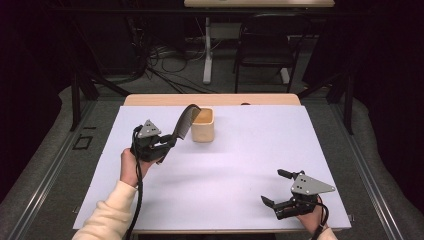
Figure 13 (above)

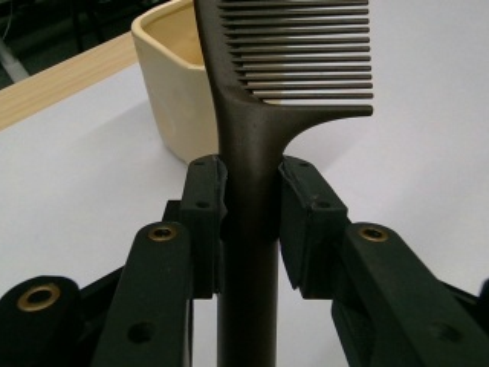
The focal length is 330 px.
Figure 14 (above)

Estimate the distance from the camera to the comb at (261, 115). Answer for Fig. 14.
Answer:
approximately 3.9 inches
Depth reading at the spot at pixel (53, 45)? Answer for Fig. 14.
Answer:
approximately 60.4 inches
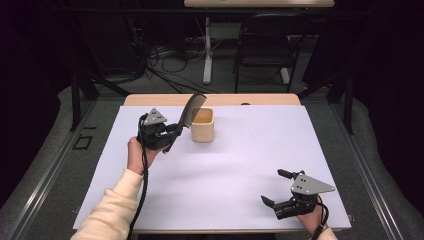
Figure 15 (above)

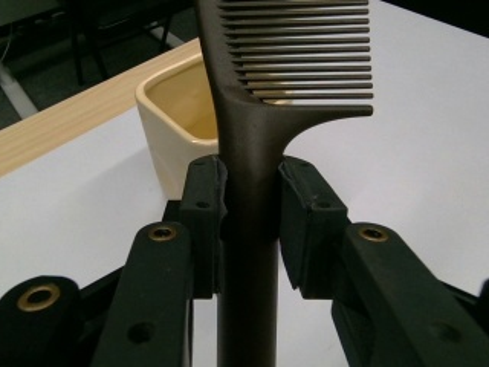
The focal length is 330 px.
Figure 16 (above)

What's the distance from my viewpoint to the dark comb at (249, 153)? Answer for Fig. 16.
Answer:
approximately 3.9 inches
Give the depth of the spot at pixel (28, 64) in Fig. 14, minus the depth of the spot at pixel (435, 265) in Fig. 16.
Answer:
46.6 inches
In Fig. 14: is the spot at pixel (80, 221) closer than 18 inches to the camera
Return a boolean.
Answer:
true
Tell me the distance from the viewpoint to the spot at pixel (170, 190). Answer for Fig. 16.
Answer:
approximately 10.3 inches
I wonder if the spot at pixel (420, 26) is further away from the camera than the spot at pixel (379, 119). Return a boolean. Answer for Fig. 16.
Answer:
true
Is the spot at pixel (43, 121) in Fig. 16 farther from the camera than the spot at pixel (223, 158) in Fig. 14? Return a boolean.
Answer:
true
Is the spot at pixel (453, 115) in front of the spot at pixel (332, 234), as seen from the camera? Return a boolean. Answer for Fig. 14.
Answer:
false
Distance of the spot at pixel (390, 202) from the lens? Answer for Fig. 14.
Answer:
approximately 10.3 inches
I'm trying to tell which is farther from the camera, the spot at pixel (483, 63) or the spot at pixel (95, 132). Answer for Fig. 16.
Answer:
the spot at pixel (483, 63)
